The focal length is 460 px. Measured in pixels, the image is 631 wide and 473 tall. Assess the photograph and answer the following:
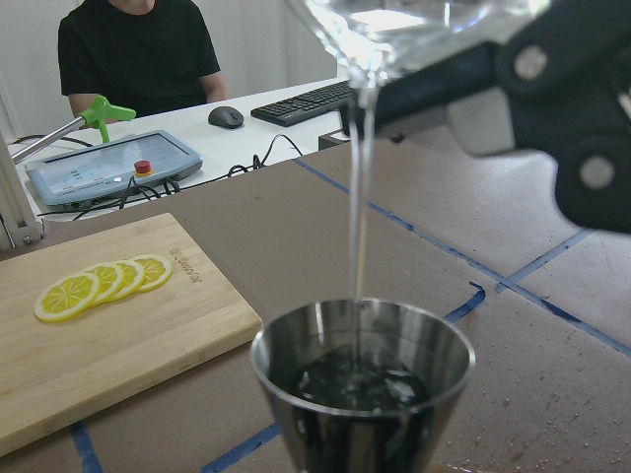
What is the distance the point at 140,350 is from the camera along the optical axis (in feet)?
1.23

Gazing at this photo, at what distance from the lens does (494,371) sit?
375mm

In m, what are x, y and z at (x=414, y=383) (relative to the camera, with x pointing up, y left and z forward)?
(-0.039, -0.027, 0.125)

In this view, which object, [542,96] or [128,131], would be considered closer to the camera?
[542,96]

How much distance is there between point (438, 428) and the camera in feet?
0.32

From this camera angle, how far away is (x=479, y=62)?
0.09 m

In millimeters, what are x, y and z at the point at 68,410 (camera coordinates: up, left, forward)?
(-124, 178, 329)

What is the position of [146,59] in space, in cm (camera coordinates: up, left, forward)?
(55.6, 52.5, 141.7)

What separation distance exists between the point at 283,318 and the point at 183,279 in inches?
13.95

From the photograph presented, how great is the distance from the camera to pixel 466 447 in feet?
1.04

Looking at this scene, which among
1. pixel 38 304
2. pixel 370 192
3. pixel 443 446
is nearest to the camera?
pixel 443 446

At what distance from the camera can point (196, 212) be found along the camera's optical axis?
60.0 centimetres

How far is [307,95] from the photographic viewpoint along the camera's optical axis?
134.4cm

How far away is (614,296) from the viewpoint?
45.2 cm

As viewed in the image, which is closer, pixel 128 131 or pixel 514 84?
pixel 514 84

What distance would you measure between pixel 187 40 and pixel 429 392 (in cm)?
157.3

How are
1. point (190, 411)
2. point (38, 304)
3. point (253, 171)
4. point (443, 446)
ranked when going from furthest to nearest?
point (253, 171) > point (38, 304) > point (190, 411) > point (443, 446)

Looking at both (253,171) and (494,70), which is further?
(253,171)

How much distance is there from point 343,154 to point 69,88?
1.04 m

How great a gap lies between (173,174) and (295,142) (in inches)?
12.41

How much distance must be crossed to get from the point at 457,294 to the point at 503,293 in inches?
1.79

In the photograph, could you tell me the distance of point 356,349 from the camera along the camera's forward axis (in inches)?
5.17

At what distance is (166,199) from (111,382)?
1.086ft
